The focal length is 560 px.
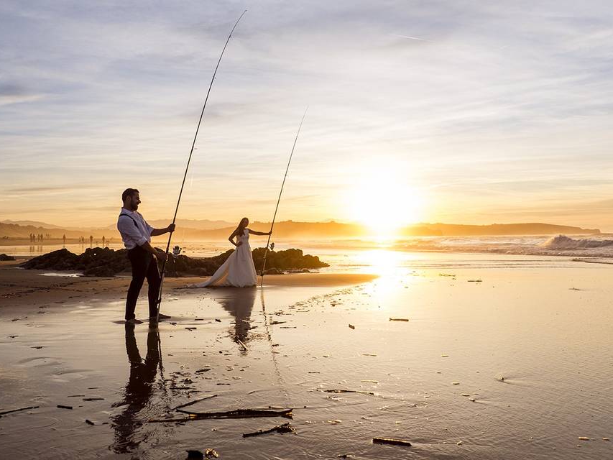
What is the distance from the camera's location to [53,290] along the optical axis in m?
12.6

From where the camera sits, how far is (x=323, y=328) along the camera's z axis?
758 cm

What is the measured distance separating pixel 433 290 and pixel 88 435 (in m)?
9.78

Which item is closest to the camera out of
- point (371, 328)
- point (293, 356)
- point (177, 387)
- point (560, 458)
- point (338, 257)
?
point (560, 458)

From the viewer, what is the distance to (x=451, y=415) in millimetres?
3946

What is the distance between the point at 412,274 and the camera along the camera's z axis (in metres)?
17.4

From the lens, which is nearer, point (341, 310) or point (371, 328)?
point (371, 328)

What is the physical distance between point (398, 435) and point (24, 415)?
2.59 meters

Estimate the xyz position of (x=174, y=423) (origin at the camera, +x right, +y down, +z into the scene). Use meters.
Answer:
(-0.88, 1.29, 3.77)

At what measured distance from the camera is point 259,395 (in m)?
4.42

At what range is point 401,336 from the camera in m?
6.98

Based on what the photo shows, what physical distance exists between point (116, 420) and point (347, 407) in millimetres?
1614

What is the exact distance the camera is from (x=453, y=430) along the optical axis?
3.66 meters

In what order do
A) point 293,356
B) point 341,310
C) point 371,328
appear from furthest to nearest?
point 341,310 > point 371,328 > point 293,356

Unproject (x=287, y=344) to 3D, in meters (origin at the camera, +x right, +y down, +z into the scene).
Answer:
(-0.21, 1.32, 6.51)

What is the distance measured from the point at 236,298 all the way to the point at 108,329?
4.07 metres

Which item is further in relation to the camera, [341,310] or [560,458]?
[341,310]

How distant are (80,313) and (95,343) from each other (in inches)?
106

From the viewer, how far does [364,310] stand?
30.7 feet

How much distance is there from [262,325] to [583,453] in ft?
17.1

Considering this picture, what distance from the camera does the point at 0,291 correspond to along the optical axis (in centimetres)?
1238

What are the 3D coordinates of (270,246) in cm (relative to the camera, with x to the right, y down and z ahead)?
(-101, 48, 1587)

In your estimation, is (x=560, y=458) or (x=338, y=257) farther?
(x=338, y=257)
